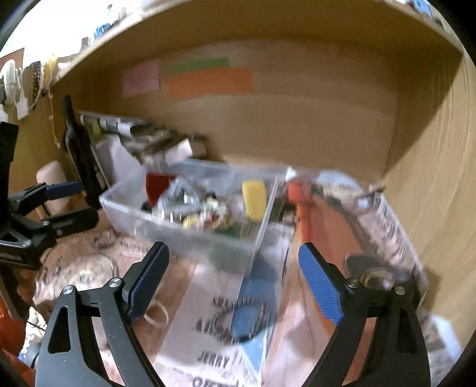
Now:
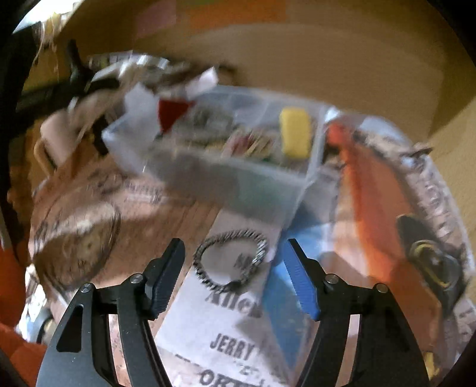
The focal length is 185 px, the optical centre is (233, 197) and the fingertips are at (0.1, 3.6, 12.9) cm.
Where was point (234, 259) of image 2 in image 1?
[210, 300]
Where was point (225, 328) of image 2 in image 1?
[207, 347]
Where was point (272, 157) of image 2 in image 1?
[235, 225]
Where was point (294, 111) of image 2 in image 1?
[254, 183]
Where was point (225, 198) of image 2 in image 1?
[200, 257]
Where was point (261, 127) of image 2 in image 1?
[229, 193]
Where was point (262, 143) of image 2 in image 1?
[226, 217]
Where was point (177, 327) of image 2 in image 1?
[172, 348]
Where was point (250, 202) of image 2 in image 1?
[219, 261]
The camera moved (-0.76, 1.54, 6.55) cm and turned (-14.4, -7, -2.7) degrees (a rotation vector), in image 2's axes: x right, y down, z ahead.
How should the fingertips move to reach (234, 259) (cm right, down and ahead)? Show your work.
Match in image 1: (210, 300)
Lens distortion: too large to triangulate
Depth by eye ≈ 15.3 cm
Right of the camera ≈ 0.1 cm
Down from the camera ≈ 5.4 cm
Offset = (right, down, depth) - fingertips = (0.1, 5.4, 15.3) - (0.1, 3.6, 12.9) = (0.0, 1.8, 2.4) cm
Between the fingers? no
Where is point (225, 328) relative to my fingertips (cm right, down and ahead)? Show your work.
Match in image 1: (207, 347)
Lens distortion: too large to triangulate
Depth by eye ≈ 11.2 cm
Right of the camera ≈ -0.5 cm
Down from the camera ≈ 9.7 cm
Offset = (right, down, depth) - fingertips = (-0.5, 9.7, 11.2) - (0.1, 3.6, 12.9) = (-0.6, 6.1, -1.7) cm
Between the fingers? no
